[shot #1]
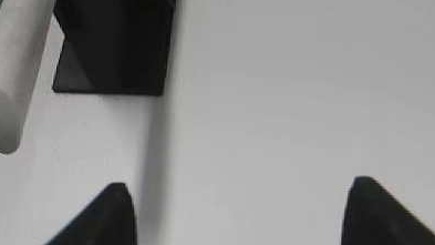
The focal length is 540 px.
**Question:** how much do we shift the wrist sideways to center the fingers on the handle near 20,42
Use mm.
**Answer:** left: 92 millimetres

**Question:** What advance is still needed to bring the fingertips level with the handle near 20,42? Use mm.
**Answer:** 125 millimetres

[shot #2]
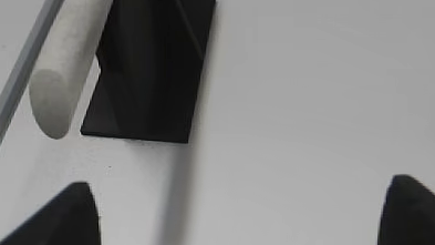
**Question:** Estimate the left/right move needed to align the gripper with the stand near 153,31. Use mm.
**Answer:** left: 57 millimetres

